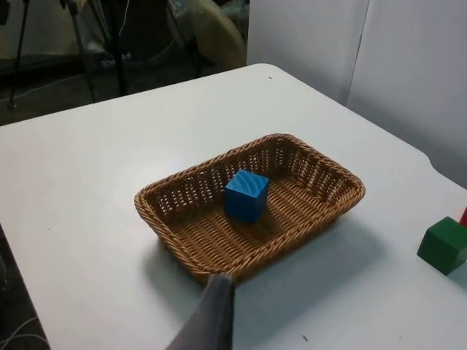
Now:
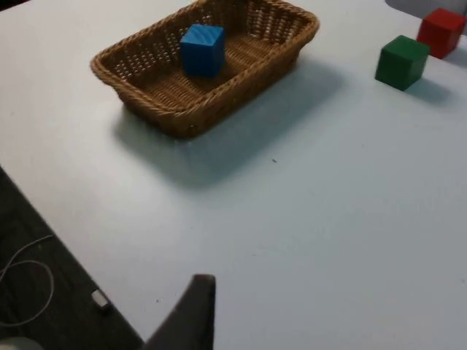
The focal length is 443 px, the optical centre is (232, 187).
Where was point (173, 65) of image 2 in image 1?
[214, 202]
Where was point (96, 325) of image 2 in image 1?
out of view
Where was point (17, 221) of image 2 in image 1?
hidden
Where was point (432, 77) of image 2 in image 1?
out of view
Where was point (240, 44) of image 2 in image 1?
[283, 190]
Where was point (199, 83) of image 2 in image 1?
[237, 228]
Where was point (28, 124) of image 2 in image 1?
[61, 245]
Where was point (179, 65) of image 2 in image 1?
[220, 203]
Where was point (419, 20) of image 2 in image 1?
[465, 191]
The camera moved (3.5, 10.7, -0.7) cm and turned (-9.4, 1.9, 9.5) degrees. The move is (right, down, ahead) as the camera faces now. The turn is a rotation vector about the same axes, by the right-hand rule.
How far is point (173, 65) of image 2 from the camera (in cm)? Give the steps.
Match in image 1: (214, 202)
Lens distortion: small
With the camera's turn undone = (214, 202) rotated by (9.4, -1.9, -9.5) degrees = (196, 133)
Shift in y = 133 - 65 = 68 px
Pixels from centre = 133 - 187 = -54 px
Depth = (focal length × move down - pixels from centre × move ahead) / shift = (443 × 10.7 - (-54) × (-0.7)) / 68 = (4740.1 - 37.8) / 68 = 4702.3 / 68 = 69.2 cm
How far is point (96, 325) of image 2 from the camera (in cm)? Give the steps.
Match in image 1: out of view, so can't triangulate
Depth by eye ≈ 128.7 cm
